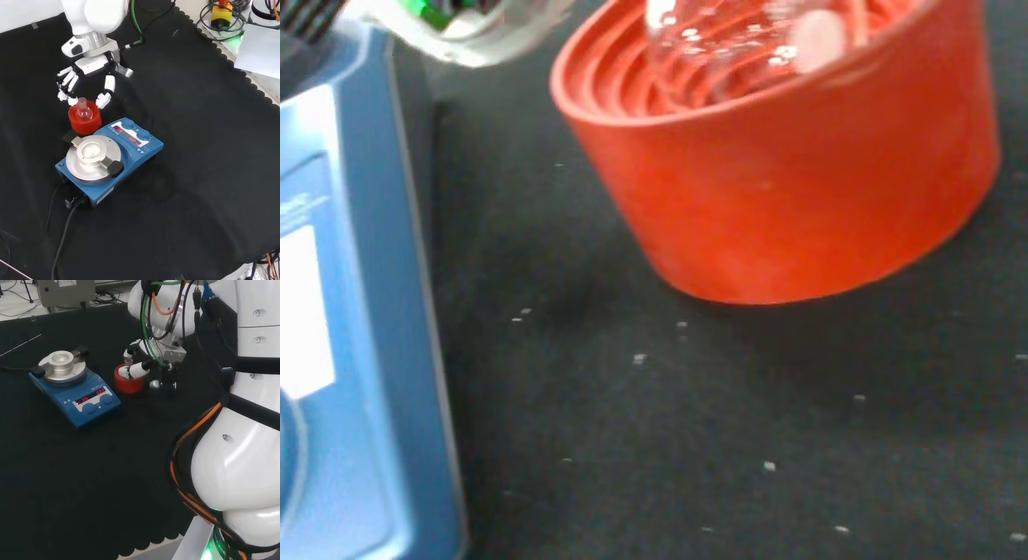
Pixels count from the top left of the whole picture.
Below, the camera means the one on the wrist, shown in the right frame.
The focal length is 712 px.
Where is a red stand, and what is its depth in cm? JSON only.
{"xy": [795, 163], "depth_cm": 13.2}
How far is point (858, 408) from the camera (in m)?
0.131
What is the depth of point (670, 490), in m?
0.133
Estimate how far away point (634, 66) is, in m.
0.181
